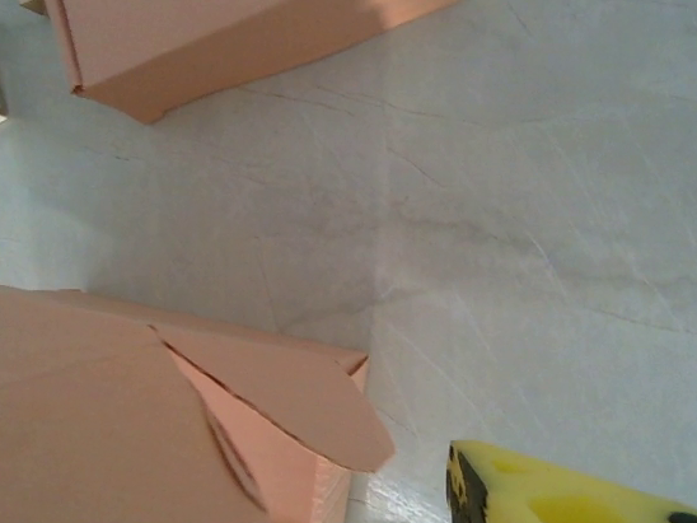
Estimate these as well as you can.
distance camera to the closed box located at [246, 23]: 0.174m
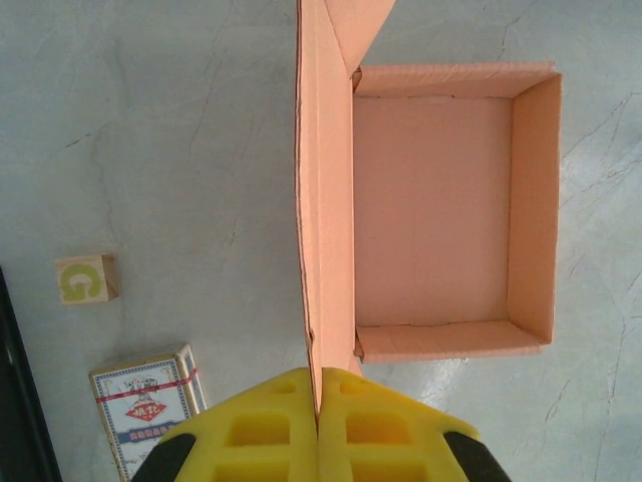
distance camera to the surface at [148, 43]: 0.236m
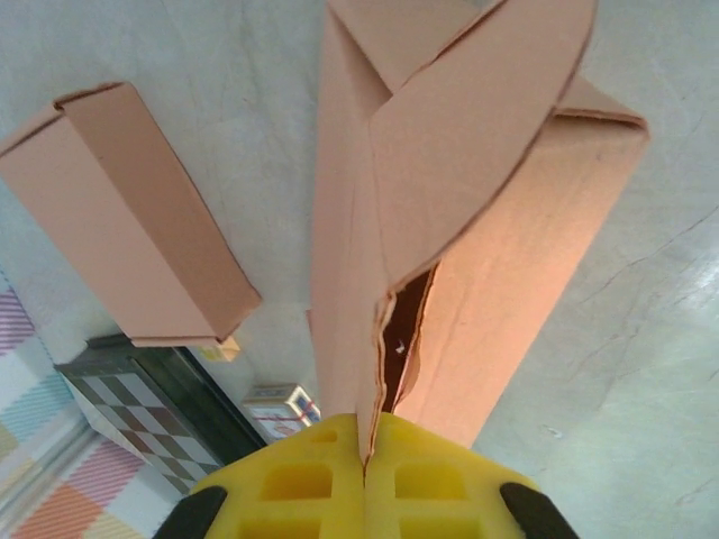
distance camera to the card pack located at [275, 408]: 0.337m
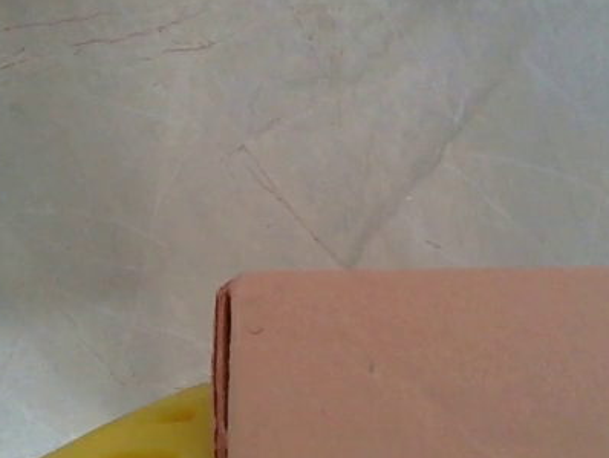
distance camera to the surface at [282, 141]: 0.138m
